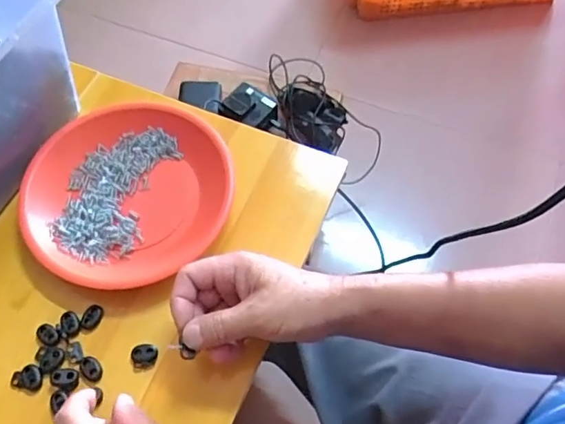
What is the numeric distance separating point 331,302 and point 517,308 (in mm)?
141

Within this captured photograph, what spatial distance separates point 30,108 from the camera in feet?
1.515

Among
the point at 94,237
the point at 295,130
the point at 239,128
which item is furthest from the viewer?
the point at 295,130

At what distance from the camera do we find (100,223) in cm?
46.5

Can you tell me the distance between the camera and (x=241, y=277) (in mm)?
383

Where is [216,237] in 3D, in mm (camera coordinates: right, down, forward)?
(-59, 23, 451)

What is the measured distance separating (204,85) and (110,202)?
462mm

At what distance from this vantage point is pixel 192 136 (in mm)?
505

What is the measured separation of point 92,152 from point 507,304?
0.404 meters

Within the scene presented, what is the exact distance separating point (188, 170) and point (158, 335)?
168mm

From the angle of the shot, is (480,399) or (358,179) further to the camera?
(358,179)

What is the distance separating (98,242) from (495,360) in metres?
0.350

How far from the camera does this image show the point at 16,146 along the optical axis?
0.463 meters

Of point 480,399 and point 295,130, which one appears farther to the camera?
point 295,130

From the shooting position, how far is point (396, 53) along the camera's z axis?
1.317 metres

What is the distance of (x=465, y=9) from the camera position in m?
1.376

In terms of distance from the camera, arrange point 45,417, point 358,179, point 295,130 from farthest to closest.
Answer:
point 358,179 → point 295,130 → point 45,417

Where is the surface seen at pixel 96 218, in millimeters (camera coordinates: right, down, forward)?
(-174, 6, 466)

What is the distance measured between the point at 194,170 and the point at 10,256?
0.187m

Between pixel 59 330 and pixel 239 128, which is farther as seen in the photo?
pixel 239 128

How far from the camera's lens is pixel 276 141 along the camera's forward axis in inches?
20.91

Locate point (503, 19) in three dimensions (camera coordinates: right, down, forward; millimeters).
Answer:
(629, -547, 1450)

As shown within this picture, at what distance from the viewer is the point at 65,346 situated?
0.420 meters
